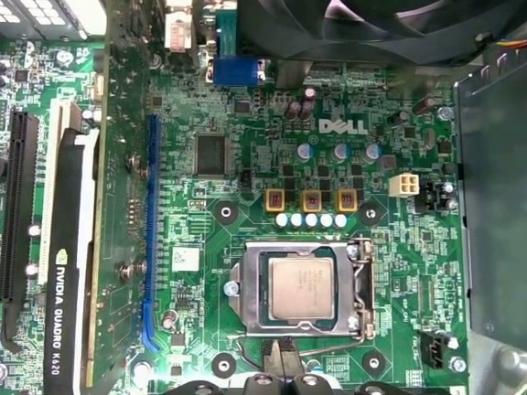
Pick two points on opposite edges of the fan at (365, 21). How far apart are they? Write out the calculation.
True size ≈ 9.4 cm
Edges: (238, 21), (525, 21)
Size in pixels = 525 − 238 = 287 px
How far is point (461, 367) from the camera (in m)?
0.182
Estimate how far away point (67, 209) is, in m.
0.110
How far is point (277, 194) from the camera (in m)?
0.180
